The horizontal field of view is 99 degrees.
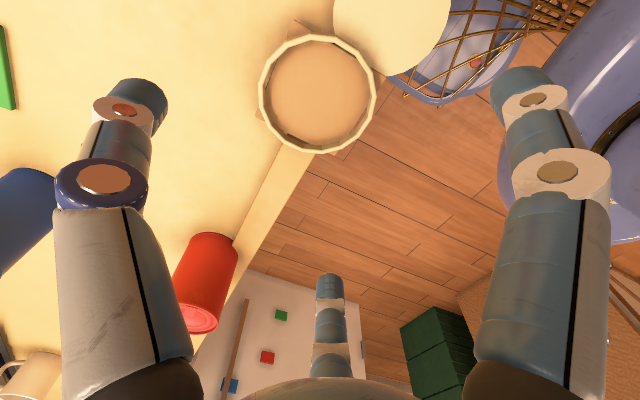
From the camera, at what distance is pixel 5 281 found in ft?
1.70

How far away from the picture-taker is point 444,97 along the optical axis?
3.048 ft

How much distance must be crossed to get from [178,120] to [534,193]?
338 mm

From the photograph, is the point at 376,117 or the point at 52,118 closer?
the point at 52,118

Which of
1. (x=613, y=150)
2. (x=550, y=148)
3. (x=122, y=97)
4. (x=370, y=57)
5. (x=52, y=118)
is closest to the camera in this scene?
(x=550, y=148)

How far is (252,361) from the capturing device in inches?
61.62

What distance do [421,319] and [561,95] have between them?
2562mm

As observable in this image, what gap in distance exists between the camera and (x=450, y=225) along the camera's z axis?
1.68 metres

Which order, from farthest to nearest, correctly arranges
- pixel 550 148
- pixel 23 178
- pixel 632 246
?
pixel 632 246
pixel 23 178
pixel 550 148

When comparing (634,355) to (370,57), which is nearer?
(370,57)

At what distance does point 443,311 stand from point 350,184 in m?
1.50

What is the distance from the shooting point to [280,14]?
9.78 inches

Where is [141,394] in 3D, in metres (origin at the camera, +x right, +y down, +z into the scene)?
(-0.028, 0.031, 0.044)

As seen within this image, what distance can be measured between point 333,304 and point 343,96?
0.20 m

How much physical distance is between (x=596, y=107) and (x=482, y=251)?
1791 mm

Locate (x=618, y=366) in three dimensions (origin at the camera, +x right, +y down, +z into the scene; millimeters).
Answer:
(1333, 744, 1235)

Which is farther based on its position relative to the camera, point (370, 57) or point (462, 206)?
point (462, 206)

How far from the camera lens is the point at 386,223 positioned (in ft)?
5.49

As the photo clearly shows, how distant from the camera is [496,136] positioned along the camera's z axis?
4.286 ft

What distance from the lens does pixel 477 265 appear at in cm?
191.0

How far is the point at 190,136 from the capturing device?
0.33m

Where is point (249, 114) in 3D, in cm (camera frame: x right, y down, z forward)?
(-7.8, -9.5, 30.7)

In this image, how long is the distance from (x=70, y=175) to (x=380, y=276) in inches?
81.98
